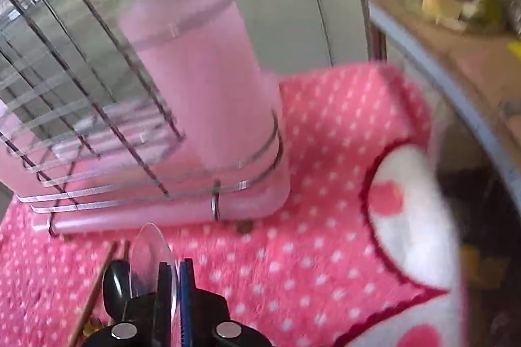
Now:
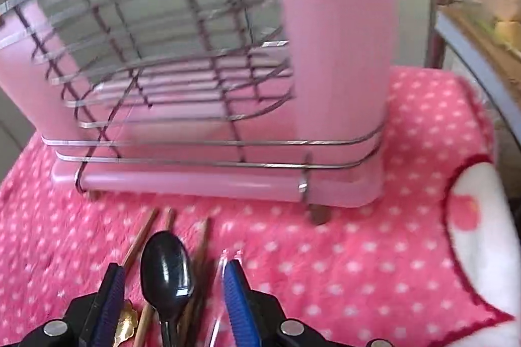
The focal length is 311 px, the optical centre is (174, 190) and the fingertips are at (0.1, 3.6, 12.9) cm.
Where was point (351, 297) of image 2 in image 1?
[273, 293]
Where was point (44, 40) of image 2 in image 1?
out of view
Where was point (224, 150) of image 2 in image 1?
[150, 188]
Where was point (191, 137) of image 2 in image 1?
[124, 182]
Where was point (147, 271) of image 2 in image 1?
[107, 294]
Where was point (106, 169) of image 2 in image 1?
[70, 216]
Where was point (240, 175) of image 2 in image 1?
[169, 206]
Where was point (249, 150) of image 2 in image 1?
[168, 186]
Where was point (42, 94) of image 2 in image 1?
[9, 164]
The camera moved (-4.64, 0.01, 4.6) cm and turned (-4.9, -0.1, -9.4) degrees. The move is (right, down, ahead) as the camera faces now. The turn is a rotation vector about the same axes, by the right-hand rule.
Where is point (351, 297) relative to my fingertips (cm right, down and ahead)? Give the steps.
In image 1: (273, 293)
Lens distortion: too large to triangulate
Estimated depth ≈ 15.1 cm
Right of the camera ≈ 10.3 cm
Down from the camera ≈ 6.2 cm
Offset = (right, down, depth) - fingertips = (10.3, 6.2, 15.1) - (0.1, 3.6, 12.9) = (10.2, 2.6, 2.2) cm
Between the fingers? no
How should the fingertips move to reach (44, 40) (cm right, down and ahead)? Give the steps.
In image 1: out of view, so can't triangulate
Estimated depth ≈ 18.9 cm
Right of the camera ≈ -9.2 cm
Down from the camera ≈ -10.7 cm
Offset = (right, down, depth) - fingertips = (-9.2, -10.7, 18.9) - (0.1, 3.6, 12.9) = (-9.3, -14.3, 6.0) cm
Between the fingers? no
